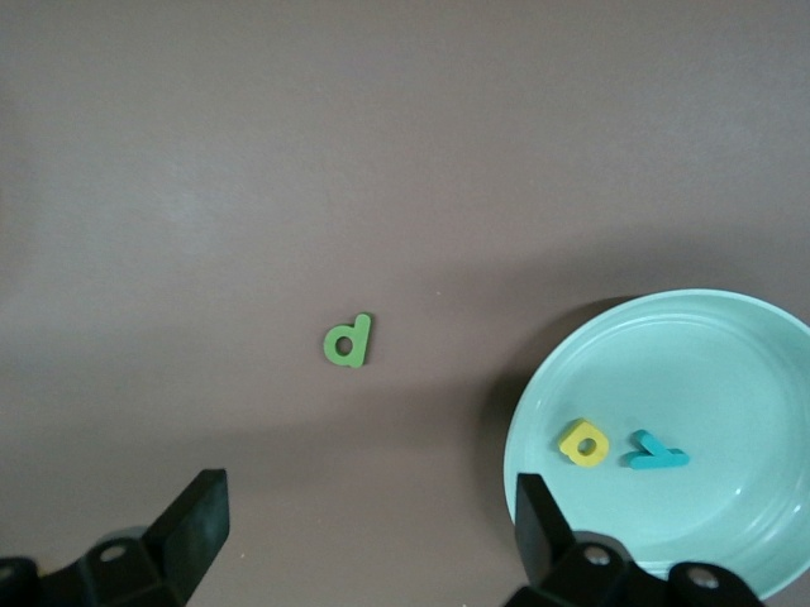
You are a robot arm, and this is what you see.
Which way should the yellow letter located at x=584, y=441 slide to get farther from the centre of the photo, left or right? right
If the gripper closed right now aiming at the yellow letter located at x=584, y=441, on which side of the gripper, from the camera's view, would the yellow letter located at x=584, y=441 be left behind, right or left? right
